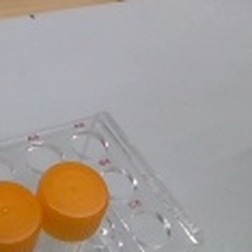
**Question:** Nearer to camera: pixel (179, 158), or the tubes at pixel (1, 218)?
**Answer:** The tubes at pixel (1, 218) is the nearer one.

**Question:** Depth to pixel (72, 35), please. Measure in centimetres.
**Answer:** Around 40.3 centimetres.

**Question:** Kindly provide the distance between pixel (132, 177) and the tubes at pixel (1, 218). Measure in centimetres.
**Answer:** approx 9.8 centimetres

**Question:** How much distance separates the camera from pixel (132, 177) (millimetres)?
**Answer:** Somewhere near 213 millimetres.

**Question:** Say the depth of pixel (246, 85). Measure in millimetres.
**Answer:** Estimated at 422 millimetres.

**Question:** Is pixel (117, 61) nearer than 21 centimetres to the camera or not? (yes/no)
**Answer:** No.

